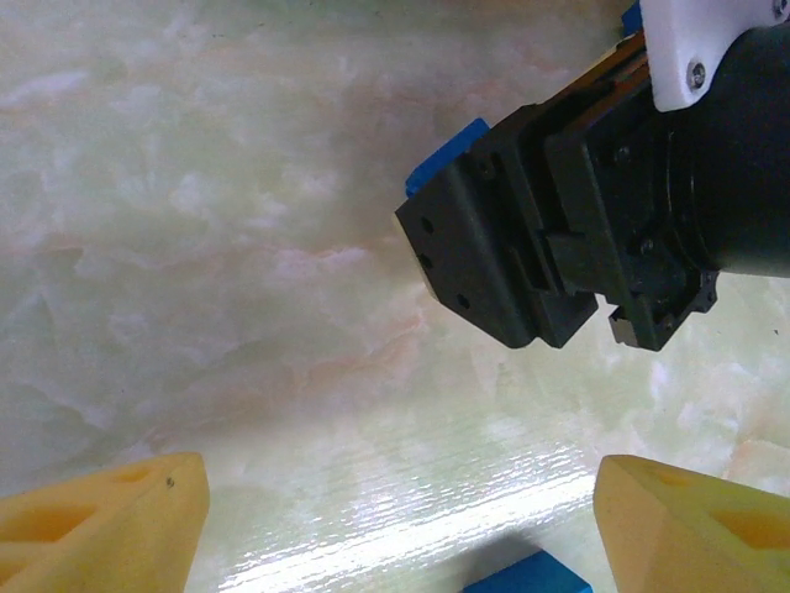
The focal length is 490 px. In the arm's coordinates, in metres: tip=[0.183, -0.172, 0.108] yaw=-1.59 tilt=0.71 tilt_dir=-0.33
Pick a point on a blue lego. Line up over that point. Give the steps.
Blue lego: at (538, 573)
Where the gripper would land: (338, 410)
Error right in the picture ≈ 0.079 m
Error up in the picture ≈ -0.062 m
Picture right, in the arm's axes = (cos(yaw), sin(yaw)) = (cos(-1.59), sin(-1.59)) = (-0.019, -1.000)
Picture up, in the arm's axes = (-sin(yaw), cos(yaw)) = (1.000, -0.019)
Move = error right × picture right + error up × picture up = 0.079 × (-0.019, -1.000) + (-0.062) × (1.000, -0.019) = (-0.064, -0.078) m
Target = tip + move = (0.183, -0.172) + (-0.064, -0.078) = (0.119, -0.250) m
Length of the move = √((-0.064)² + (-0.078)²) = 0.101 m
Lined up to begin with (within 0.02 m)? 0.101 ≥ 0.02, so no
